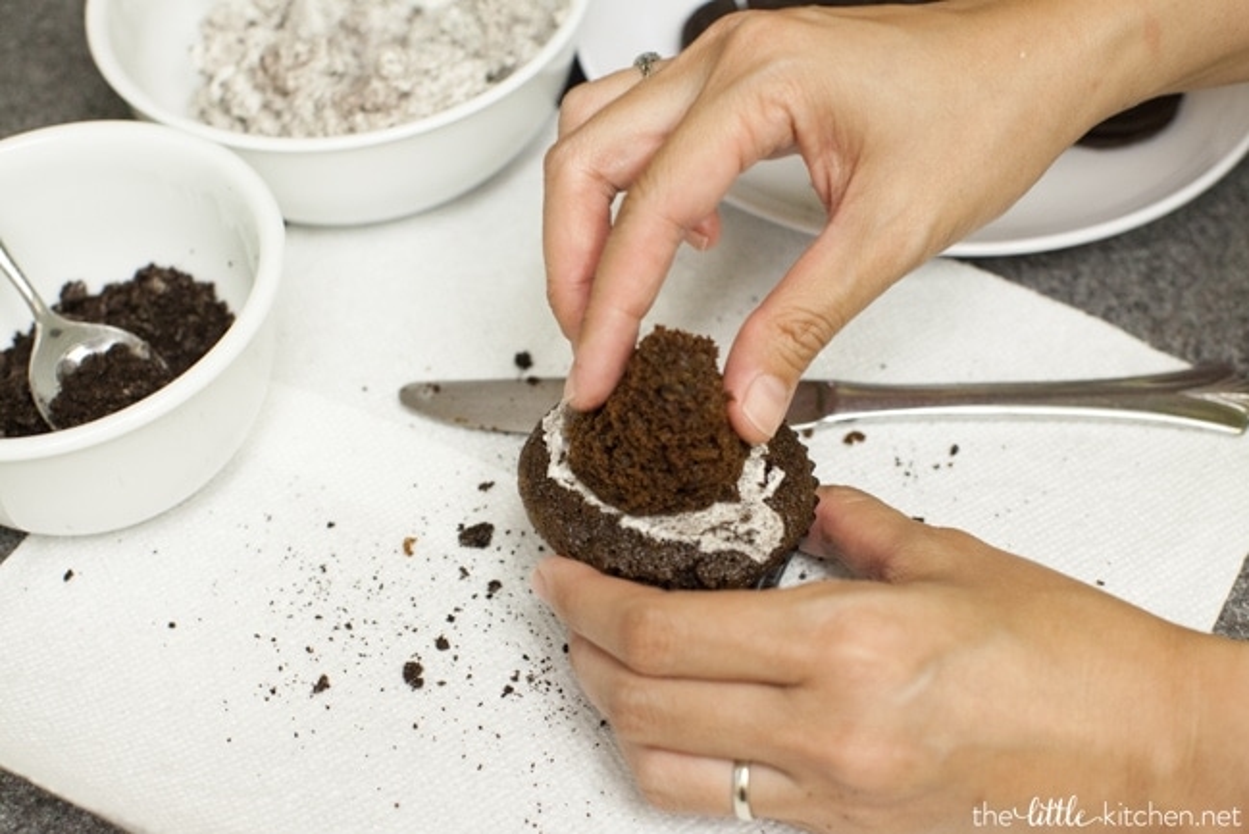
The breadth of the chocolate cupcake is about 7 cm.
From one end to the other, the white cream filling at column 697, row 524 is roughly 6 cm.
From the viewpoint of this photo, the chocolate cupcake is 41 cm away.
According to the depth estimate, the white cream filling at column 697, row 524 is 42 cm from the camera.
